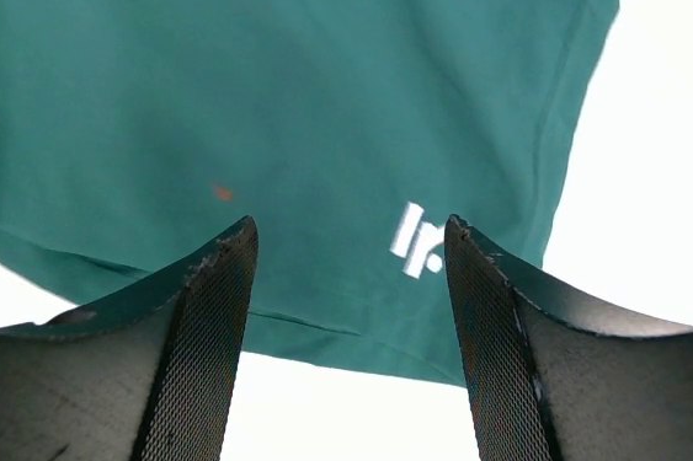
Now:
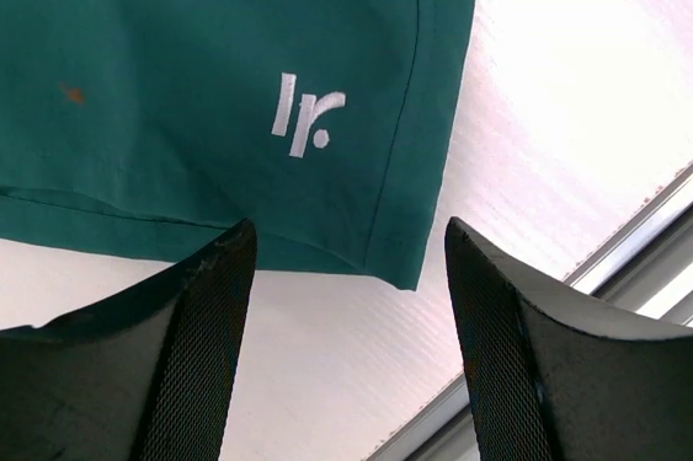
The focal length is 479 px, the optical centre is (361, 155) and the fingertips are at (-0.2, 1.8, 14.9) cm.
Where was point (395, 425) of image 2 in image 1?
out of view
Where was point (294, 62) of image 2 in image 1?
[421, 194]
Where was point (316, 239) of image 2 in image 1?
[422, 349]
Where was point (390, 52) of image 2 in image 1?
[511, 204]
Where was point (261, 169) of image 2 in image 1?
[379, 281]
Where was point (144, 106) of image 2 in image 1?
[288, 215]
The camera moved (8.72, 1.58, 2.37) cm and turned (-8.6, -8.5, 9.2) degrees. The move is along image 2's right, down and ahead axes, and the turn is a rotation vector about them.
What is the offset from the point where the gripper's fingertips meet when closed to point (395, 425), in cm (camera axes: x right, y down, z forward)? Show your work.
In image 1: out of view, so can't triangulate
Estimated depth ≈ 22.0 cm
Right of the camera ≈ 1.6 cm
Down from the camera ≈ 12.7 cm
Offset = (right, down, depth) - fingertips = (1.6, 12.7, 22.0) - (-0.2, 1.8, 14.9) = (1.8, 10.9, 7.1) cm
Between the fingers? no
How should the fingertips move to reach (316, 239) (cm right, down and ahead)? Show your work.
In image 1: (422, 349)
Lens distortion: small
Without the rotation = (422, 349) rotated by (8.6, 8.5, -9.2) degrees = (516, 257)
Parallax in x = 516 - 316 = 200 px
Pixels from centre = 516 - 361 = 155 px
Depth = (focal length × move right - pixels from centre × move ahead) / parallax = (479 × 8.72 - 155 × 2.37) / 200 = (4176.88 - 367.35) / 200 = 3809.53 / 200 = 19.0 cm
Right of the camera = (x - centre x) × depth / focal length = (316 - 361) × 19.0 / 479 = -1.8 cm
Down from the camera = (y - centre y) × depth / focal length = (239 - 155) × 19.0 / 479 = 3.3 cm
Offset = (right, down, depth) - fingertips = (-1.8, 3.3, 19.0) - (-0.2, 1.8, 14.9) = (-1.6, 1.5, 4.1) cm
Between the fingers? no
